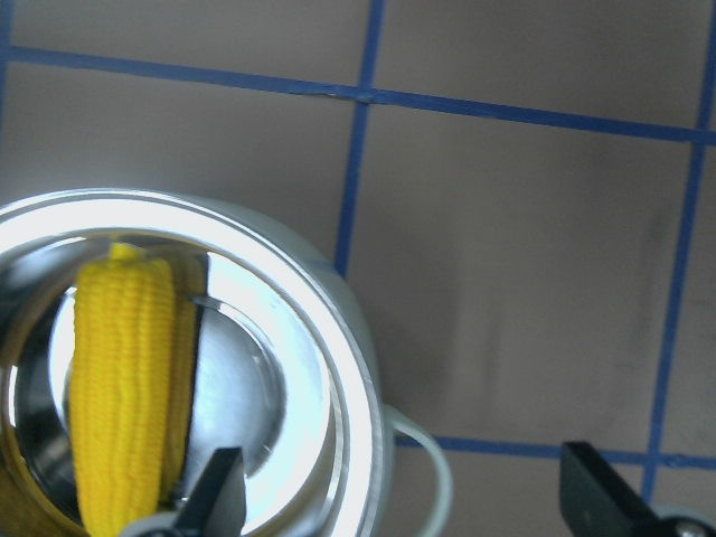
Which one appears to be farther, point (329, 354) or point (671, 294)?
point (671, 294)

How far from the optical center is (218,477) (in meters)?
0.128

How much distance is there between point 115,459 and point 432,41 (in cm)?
32.3

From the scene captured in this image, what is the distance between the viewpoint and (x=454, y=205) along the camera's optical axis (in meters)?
0.363

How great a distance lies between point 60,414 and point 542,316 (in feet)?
1.057

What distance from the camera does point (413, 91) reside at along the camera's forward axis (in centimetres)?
35.7

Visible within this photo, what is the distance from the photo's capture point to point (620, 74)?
1.186 feet

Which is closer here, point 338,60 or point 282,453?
point 282,453

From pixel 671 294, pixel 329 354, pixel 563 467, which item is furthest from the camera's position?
pixel 671 294

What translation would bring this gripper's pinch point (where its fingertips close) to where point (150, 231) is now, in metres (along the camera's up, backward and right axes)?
(0.076, -0.075, -0.107)

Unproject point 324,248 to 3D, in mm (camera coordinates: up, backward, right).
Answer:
(15, -359, -24)

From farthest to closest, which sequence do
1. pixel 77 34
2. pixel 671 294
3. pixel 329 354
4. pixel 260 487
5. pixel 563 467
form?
pixel 671 294 > pixel 77 34 > pixel 260 487 > pixel 329 354 > pixel 563 467

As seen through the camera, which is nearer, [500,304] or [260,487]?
[260,487]

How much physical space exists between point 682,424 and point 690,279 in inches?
4.22

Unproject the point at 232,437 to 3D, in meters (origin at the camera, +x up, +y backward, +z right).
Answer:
(-0.108, -0.335, -0.082)

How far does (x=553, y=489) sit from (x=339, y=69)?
1.102 ft

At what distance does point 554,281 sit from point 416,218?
108 millimetres

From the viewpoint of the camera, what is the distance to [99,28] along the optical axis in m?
0.346

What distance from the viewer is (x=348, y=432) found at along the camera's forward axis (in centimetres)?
23.9

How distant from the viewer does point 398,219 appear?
0.361 meters

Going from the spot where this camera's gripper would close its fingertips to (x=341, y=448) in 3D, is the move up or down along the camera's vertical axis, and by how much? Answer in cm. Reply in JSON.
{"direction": "down", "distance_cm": 2.6}

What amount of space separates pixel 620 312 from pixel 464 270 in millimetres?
117

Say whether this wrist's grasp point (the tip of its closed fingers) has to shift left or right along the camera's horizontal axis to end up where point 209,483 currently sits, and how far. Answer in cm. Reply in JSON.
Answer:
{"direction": "left", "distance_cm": 4.8}

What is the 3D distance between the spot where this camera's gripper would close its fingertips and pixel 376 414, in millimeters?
74

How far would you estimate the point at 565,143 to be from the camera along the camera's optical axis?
363mm

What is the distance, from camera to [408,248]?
0.363 metres

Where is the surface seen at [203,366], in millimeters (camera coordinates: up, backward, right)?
(-62, -333, -100)
